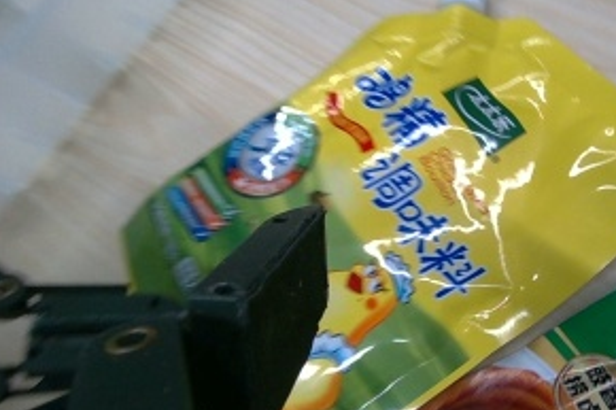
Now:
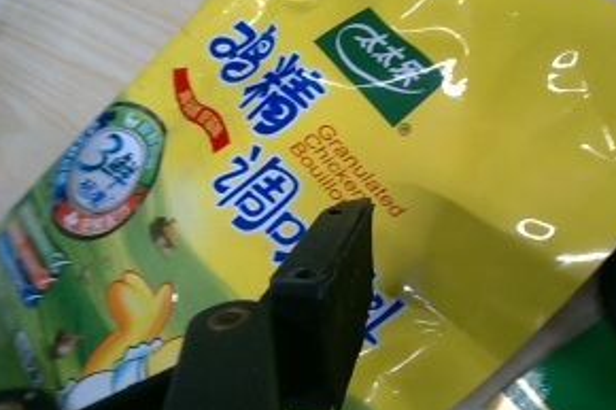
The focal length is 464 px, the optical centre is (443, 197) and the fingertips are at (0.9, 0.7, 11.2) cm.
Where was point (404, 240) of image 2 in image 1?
[489, 229]
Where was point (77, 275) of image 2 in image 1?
[246, 221]
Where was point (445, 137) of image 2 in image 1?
[522, 168]
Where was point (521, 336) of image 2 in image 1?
[558, 301]
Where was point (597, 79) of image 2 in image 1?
out of view
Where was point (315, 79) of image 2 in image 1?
[441, 117]
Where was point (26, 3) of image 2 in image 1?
[185, 19]
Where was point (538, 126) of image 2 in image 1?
[586, 169]
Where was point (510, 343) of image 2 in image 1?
[551, 304]
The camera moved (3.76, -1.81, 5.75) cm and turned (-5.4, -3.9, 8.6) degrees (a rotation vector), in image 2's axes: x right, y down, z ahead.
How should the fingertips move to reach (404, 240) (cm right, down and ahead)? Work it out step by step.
Same point in image 1: (489, 229)
Lens distortion: small
Corrected for the turn = (489, 229) rotated by (5.4, 3.9, -8.6) degrees = (522, 176)
Parallax in x = 522 - 404 = 118 px
Pixels from centre = 522 - 443 = 79 px
Depth = (focal length * move right - pixels from centre * move ahead) / parallax = (464 * 3.76 - 79 * 5.75) / 118 = (1744.64 - 454.25) / 118 = 1290.39 / 118 = 10.9 cm
Right of the camera = (x - centre x) * depth / focal length = (404 - 443) * 10.9 / 464 = -0.9 cm
Down from the camera = (y - centre y) * depth / focal length = (240 - 197) * 10.9 / 464 = 1.0 cm
Offset = (right, down, depth) - fingertips = (-0.9, 1.0, 10.9) - (0.9, 0.7, 11.2) = (-1.8, 0.3, -0.3) cm
If I closed now, would that point be between the fingertips? yes
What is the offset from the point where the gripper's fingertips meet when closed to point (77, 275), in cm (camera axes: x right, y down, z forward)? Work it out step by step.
Same point in image 1: (246, 221)
Lens distortion: small
Corrected for the turn = (246, 221) rotated by (5.4, 3.9, -8.6) degrees = (285, 203)
Parallax in x = 285 - 77 = 208 px
Pixels from centre = 285 - 443 = -158 px
Depth = (focal length * move right - pixels from centre * move ahead) / parallax = (464 * 3.76 - (-158) * 5.75) / 208 = (1744.64 - (-908.5)) / 208 = 2653.14 / 208 = 12.8 cm
Right of the camera = (x - centre x) * depth / focal length = (77 - 443) * 12.8 / 464 = -10.1 cm
Down from the camera = (y - centre y) * depth / focal length = (275 - 197) * 12.8 / 464 = 2.2 cm
Offset = (right, down, depth) - fingertips = (-10.1, 2.2, 12.8) - (0.9, 0.7, 11.2) = (-11.0, 1.5, 1.6) cm
If I closed now, would that point be between the fingertips? no
